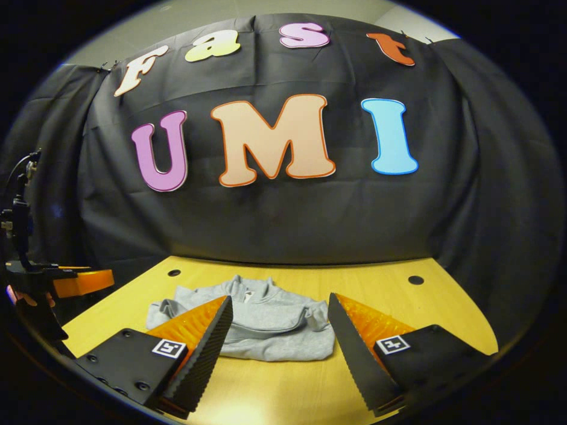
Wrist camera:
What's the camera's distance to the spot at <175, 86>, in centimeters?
Depth: 50.5 centimeters.

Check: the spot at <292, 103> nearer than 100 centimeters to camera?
yes

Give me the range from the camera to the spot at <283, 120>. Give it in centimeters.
Estimated at 54.2 centimeters.

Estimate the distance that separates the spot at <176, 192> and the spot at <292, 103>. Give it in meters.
Estimated: 0.547 meters.

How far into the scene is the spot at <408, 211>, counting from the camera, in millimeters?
The depth is 553 millimeters.

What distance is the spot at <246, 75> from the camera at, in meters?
0.493 meters, roughly.

